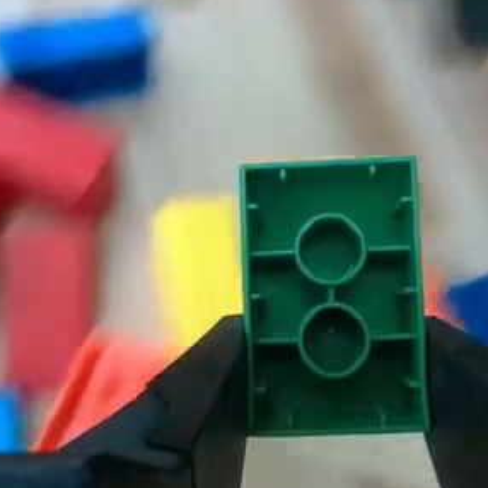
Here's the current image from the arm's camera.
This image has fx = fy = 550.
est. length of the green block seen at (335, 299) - 5 centimeters
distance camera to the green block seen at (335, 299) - 10 centimeters
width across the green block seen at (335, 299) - 3 centimeters
